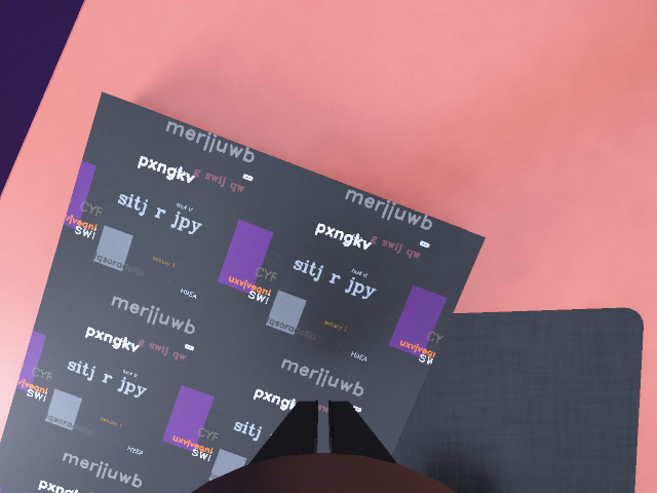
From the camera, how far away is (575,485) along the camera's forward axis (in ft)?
0.688

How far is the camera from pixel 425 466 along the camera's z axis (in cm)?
21.0

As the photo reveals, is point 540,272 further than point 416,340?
Yes

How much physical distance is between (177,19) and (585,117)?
16.9cm

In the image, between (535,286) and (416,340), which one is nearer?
(416,340)

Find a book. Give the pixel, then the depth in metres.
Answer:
[218,311], 0.177 metres

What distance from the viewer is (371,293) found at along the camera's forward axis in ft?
0.572

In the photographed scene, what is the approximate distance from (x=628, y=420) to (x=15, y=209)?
11.12 inches

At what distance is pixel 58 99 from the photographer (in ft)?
0.630

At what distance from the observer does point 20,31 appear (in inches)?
20.45

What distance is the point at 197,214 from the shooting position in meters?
0.172

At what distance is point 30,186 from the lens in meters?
0.198

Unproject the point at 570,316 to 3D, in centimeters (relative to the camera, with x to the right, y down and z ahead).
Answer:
(10.4, 3.0, 19.9)

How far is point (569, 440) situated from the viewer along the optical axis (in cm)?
20.7

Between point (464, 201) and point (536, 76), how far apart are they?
0.057m

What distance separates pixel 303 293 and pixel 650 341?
152mm

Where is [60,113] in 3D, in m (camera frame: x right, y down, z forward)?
(-0.112, -0.055, 0.193)
